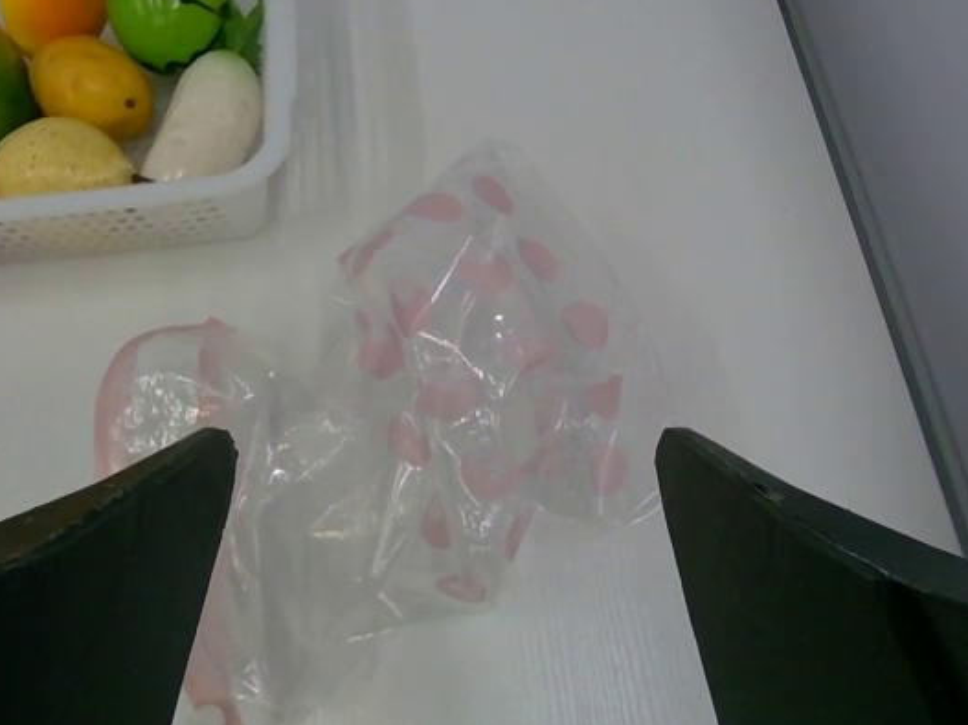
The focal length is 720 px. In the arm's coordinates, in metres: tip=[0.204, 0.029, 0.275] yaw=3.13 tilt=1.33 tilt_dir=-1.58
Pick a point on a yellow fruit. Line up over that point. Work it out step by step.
Yellow fruit: pixel (83, 79)
Going straight down, the gripper lands at: (446, 579)
Error right in the picture ≈ -0.229 m
Error up in the picture ≈ 0.298 m
Picture right, in the arm's axes = (cos(yaw), sin(yaw)) = (cos(3.13), sin(3.13)) = (-1.000, 0.012)
Picture up, in the arm's axes = (-sin(yaw), cos(yaw)) = (-0.012, -1.000)
Move = error right × picture right + error up × picture up = -0.229 × (-1.000, 0.012) + 0.298 × (-0.012, -1.000) = (0.225, -0.301) m
Target = tip + move = (0.204, 0.029) + (0.225, -0.301) = (0.429, -0.272) m
Length of the move = √(0.225² + (-0.301)²) = 0.376 m
Lined up before moving (within 0.02 m)? 0.376 ≥ 0.02, so no
